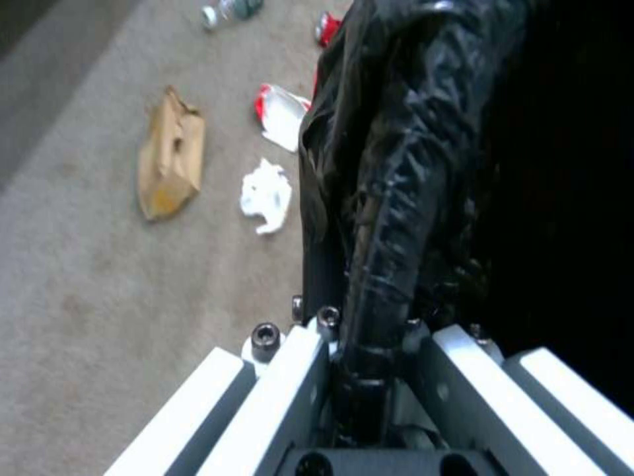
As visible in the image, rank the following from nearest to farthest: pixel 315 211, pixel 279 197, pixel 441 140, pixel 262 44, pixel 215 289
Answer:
1. pixel 441 140
2. pixel 315 211
3. pixel 215 289
4. pixel 279 197
5. pixel 262 44

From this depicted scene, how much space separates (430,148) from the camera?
0.074 metres

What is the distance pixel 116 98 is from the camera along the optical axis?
2.003 feet

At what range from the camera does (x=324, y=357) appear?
0.092m

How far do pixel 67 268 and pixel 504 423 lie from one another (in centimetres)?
57.1

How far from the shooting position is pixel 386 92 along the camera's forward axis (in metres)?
0.081

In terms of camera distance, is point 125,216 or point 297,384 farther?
point 125,216

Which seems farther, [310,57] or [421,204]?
[310,57]

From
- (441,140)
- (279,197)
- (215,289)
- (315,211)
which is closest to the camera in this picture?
(441,140)

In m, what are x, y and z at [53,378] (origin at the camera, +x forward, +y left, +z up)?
(0.415, 0.336, -0.137)

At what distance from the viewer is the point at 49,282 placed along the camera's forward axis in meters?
0.460

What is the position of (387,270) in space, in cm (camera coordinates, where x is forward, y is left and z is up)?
(7.7, -1.7, -0.6)

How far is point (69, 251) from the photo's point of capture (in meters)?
0.483

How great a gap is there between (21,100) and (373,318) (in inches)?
29.48

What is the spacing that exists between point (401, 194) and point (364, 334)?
28mm

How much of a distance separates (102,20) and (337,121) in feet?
2.660

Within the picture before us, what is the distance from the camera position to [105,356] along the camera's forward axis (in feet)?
1.434

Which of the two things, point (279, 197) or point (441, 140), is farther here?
point (279, 197)

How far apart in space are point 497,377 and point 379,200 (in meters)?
0.042

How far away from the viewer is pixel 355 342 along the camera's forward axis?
0.082 metres

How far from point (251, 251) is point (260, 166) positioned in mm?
138

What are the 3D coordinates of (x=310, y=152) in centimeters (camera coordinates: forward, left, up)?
(12.8, 0.2, 2.5)

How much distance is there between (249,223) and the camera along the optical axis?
21.96 inches
